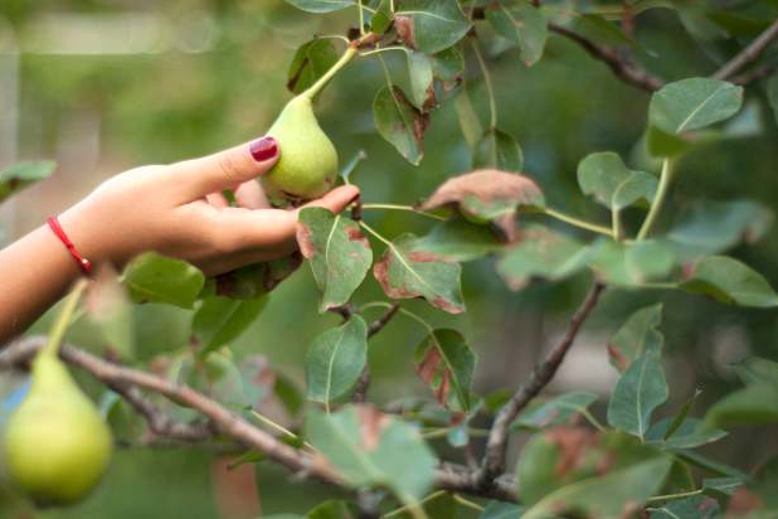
**Question:** Could you tell me how far apart the curved branch seen at (530, 391) and the leaf with brown spots seen at (487, 197) really are?
**Answer:** Straight line: 0.128 m.

**Question:** Can you tell me which is farther away, the curved branch seen at (530, 391) or the green pear seen at (56, 437)?
**Answer:** The curved branch is deeper.

**Question:** Depth reading at the green leaf seen at (374, 450)?
**Answer:** 0.746 m from the camera.

**Question:** Who's farther from the camera here, the spot at pixel (414, 17) or the leaf with brown spots seen at (487, 197)?
**Answer:** It would be the spot at pixel (414, 17).

**Question:** Distance of the thin twig seen at (186, 398) from camera < 0.4 m?
**Answer:** no

**Question:** Next, the distance between the green leaf seen at (374, 450) and the green pear seen at (56, 437).
**Answer:** Looks like 0.144 m.

**Question:** Between the spot at pixel (450, 355) and the spot at pixel (456, 245), what's closest to the camera?
**Answer:** The spot at pixel (456, 245) is closer to the camera.

**Question:** What's the z-distance of the spot at pixel (326, 179) from the camera?
**Answer:** Roughly 1.077 m from the viewpoint.

